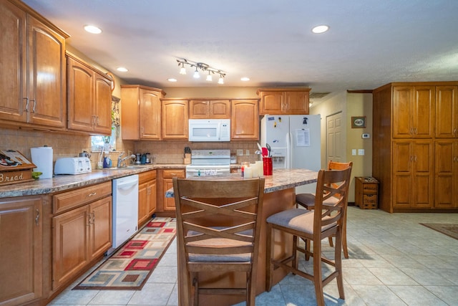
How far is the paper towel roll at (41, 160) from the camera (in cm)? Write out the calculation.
Endpoints: (41, 146), (41, 179)
Actual size ≈ 30.6 cm
Apparent size = 179 - 146 = 33 px
Focal length ≈ 230 px
Depth = focal length * actual size / apparent size = 230 * 30.6 / 33 = 213.3 cm
